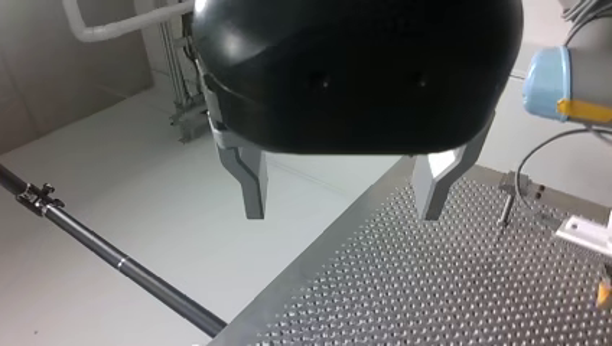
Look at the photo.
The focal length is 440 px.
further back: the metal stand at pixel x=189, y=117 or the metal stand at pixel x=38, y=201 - The metal stand at pixel x=189, y=117
